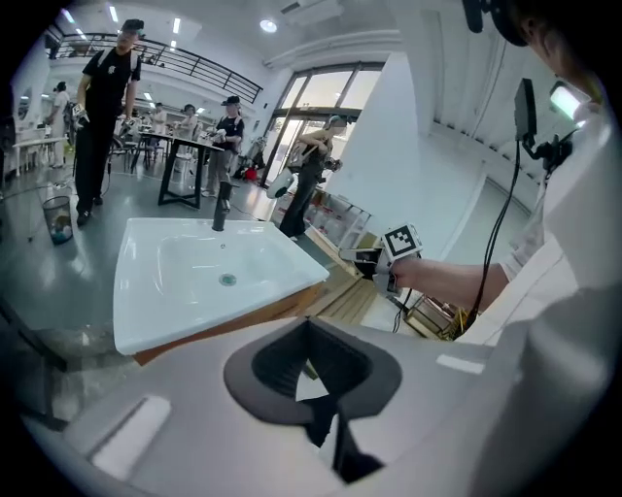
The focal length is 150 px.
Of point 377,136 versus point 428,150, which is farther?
point 377,136

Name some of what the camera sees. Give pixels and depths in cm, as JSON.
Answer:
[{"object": "sink", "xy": [185, 325], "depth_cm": 19.1}]

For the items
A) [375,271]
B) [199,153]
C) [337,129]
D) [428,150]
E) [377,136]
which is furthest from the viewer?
[377,136]

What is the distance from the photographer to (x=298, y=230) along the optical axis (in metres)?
2.042

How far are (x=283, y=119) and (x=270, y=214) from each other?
3.737 m

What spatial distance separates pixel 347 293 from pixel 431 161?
7.696 ft

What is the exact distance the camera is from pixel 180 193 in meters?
1.551

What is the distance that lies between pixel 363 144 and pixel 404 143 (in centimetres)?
70.8

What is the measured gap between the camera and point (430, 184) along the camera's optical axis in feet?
5.717

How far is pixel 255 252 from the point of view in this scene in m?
0.510

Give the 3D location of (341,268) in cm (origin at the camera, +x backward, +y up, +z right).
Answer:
(-201.2, -29.6, 44.3)

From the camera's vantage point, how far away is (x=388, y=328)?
4.997 feet

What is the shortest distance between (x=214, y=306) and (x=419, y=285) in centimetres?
42.8

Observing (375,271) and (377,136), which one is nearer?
(375,271)

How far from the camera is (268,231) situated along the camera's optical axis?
25.67 inches

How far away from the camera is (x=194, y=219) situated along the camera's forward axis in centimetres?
45.0

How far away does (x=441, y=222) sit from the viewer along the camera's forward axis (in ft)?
5.595

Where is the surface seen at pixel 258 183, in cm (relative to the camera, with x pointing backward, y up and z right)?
(-425.1, 198.9, -161.9)
